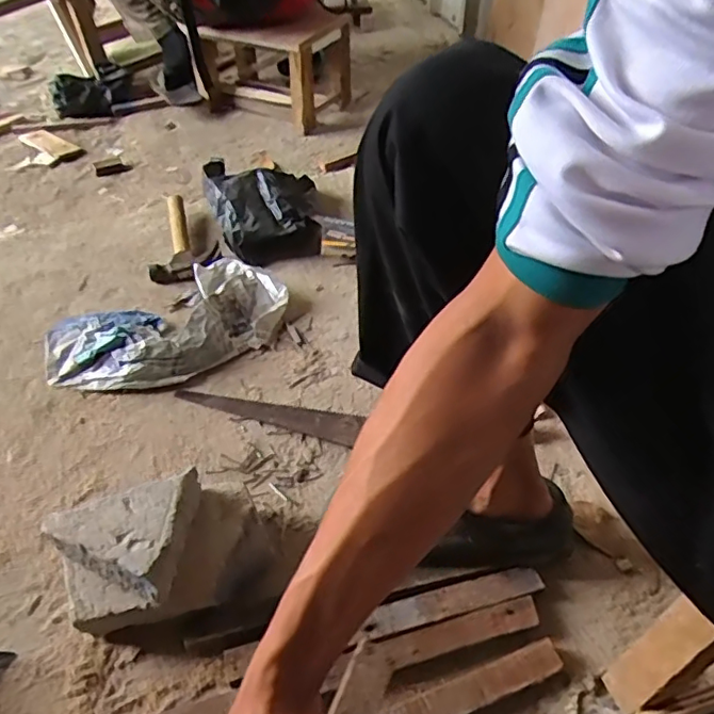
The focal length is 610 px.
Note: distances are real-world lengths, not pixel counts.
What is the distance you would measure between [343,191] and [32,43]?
1.142m

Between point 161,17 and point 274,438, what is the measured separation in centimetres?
114.7

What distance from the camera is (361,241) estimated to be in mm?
468

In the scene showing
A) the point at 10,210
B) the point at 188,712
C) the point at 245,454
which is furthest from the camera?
the point at 10,210

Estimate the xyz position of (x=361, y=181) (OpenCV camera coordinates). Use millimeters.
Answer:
(3, -121, 418)

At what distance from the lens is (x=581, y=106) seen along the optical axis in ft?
0.870

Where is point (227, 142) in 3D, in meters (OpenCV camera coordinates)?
(-0.308, -0.511, 1.447)

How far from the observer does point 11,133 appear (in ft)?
4.733

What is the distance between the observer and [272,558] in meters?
0.663

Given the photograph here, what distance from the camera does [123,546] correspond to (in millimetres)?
569

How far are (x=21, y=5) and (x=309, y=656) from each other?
5.612ft

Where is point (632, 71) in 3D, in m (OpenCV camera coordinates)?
(0.116, -0.120, 0.257)

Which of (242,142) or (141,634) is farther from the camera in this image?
(242,142)

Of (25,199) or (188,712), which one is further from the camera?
(25,199)

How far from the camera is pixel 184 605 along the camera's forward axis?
0.622m

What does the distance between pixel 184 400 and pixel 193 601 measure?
0.318 meters

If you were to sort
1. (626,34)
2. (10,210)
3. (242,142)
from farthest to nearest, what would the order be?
(242,142) → (10,210) → (626,34)

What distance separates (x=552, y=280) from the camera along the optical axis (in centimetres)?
29.7

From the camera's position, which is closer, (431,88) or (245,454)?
(431,88)

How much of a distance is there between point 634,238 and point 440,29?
7.137 feet

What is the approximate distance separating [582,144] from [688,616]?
0.426 meters

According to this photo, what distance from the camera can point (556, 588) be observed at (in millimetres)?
661

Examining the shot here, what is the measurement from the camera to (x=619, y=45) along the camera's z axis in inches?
10.20
